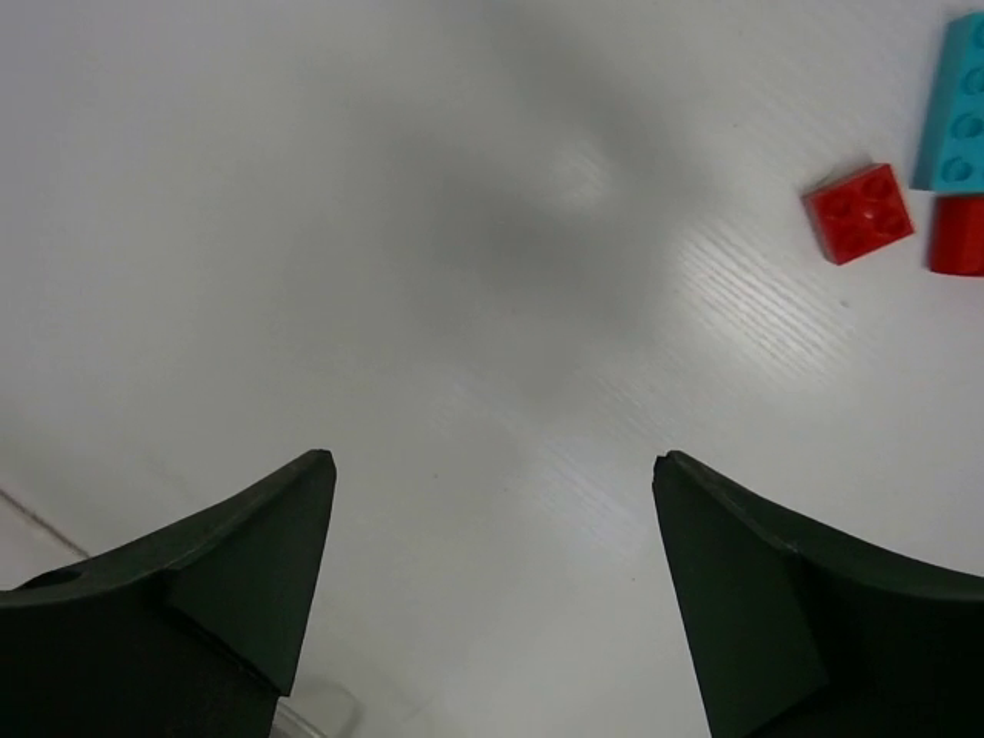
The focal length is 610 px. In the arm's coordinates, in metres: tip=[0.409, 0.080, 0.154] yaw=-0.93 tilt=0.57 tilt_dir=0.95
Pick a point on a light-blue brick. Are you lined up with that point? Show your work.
Light-blue brick: at (950, 149)
Going straight down, the gripper lands at: (558, 316)
Offset right in the image ≈ 0.155 m
Offset up in the image ≈ 0.078 m
Image right, in the arm's axes = (cos(yaw), sin(yaw)) = (cos(-0.93), sin(-0.93)) = (0.598, -0.802)
Image up, in the arm's axes = (-sin(yaw), cos(yaw)) = (0.802, 0.598)
Move = offset right · image right + offset up · image up = 0.155 · (0.598, -0.802) + 0.078 · (0.802, 0.598) = (0.155, -0.078) m
Goal = tip + move = (0.409, 0.080) + (0.155, -0.078) = (0.564, 0.002) m
Length of the move = √(0.155² + (-0.078)²) = 0.174 m
Lined up (within 0.02 m)? 0.174 ≥ 0.02, so no
